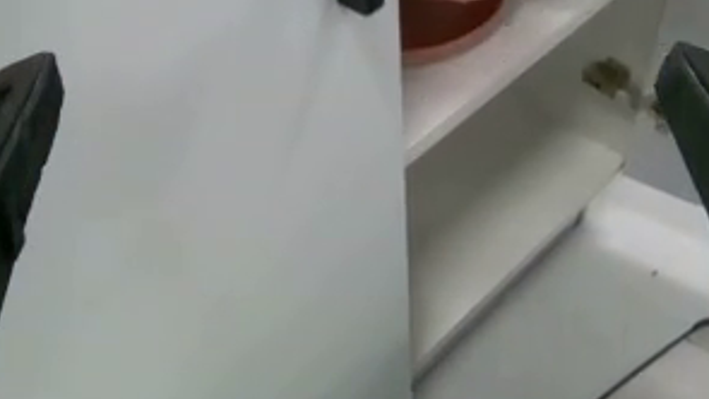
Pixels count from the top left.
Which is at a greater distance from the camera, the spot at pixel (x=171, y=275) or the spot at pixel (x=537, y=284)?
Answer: spot at pixel (x=537, y=284)
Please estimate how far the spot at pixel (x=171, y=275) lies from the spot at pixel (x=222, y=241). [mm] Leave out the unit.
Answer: 30
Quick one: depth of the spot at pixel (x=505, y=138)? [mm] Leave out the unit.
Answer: 910
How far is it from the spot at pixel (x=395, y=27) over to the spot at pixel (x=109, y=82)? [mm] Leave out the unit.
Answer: 167
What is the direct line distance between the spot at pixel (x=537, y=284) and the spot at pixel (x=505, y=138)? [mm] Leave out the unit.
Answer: 174
